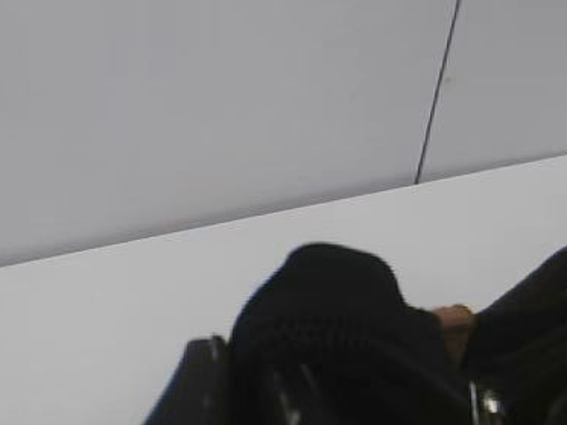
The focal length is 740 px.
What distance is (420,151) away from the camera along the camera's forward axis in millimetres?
679

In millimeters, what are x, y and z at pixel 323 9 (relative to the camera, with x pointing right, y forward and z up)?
(29, 557, 151)

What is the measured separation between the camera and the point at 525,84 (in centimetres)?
69.3

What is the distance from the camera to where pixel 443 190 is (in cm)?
67.7

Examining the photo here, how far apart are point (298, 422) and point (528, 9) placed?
62.4 cm

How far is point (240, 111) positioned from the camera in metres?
0.570

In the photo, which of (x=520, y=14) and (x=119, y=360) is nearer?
(x=119, y=360)

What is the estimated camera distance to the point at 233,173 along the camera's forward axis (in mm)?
597

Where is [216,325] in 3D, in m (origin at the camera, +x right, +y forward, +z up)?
(-0.044, 0.490, -0.075)

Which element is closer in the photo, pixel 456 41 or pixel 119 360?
pixel 119 360

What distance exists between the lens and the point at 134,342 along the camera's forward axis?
0.470 meters

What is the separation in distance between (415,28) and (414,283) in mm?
206

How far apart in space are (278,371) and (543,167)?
68.1 centimetres

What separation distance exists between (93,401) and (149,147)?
0.199 m

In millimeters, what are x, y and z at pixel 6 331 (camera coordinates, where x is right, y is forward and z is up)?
(-175, 465, -76)

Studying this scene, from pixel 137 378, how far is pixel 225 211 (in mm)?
200

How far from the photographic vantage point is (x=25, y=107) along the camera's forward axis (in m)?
0.487

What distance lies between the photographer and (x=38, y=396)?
42.4cm

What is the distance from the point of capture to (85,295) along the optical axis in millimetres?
503

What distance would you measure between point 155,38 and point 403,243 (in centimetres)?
25.0
